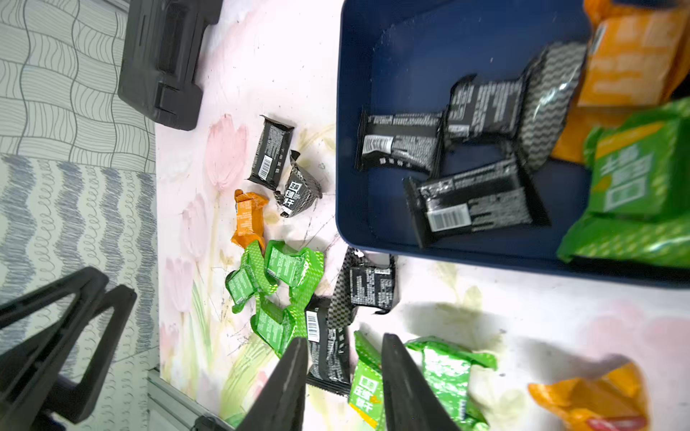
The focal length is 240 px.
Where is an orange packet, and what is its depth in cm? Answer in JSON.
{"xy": [250, 201], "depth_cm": 30.6}
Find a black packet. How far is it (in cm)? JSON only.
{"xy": [276, 135], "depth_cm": 28.4}
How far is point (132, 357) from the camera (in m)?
0.486
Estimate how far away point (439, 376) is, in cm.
17.8
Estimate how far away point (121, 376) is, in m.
0.470
